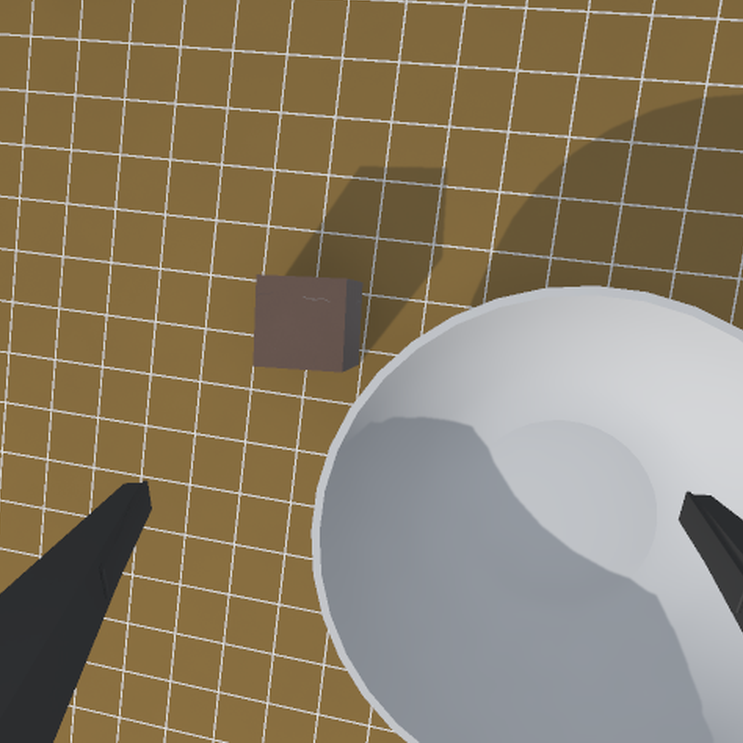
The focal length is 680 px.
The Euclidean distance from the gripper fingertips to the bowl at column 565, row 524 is 16.7 cm.
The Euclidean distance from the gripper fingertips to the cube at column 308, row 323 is 13.5 cm.
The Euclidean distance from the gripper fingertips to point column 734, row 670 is 18.6 cm.
